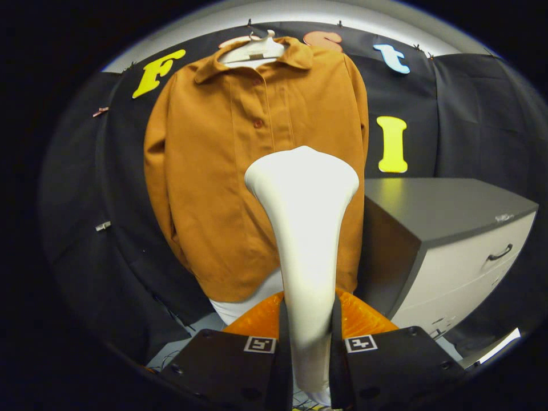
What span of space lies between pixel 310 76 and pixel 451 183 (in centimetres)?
47.2

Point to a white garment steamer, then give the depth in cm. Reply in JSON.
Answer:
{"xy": [305, 228], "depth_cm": 11.4}

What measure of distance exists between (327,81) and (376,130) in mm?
552

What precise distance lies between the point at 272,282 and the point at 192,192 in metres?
0.25

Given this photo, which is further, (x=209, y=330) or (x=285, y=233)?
(x=285, y=233)

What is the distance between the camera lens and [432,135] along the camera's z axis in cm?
65.3

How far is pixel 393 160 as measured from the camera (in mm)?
715

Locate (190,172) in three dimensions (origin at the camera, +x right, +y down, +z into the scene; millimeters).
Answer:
(-143, -64, 292)

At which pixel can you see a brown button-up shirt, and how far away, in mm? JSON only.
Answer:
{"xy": [216, 171], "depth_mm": 298}

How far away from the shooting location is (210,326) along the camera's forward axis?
1069mm

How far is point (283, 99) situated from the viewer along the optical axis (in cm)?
26.8

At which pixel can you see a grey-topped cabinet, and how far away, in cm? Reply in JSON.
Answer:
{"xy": [456, 217], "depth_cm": 17.9}

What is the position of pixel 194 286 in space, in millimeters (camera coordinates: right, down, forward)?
(-488, 519, 921)

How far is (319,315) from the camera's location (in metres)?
0.10

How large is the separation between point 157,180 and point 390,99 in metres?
0.94

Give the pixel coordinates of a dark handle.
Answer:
[500,253]

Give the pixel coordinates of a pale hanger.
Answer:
(253, 48)

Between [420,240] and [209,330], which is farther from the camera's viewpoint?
[420,240]

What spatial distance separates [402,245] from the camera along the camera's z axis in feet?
0.63

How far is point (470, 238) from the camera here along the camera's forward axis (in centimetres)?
14.4

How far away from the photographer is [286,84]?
0.26 metres

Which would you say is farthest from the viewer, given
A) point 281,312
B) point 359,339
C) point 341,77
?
point 341,77

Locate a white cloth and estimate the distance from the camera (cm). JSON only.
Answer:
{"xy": [239, 308], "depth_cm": 36.3}
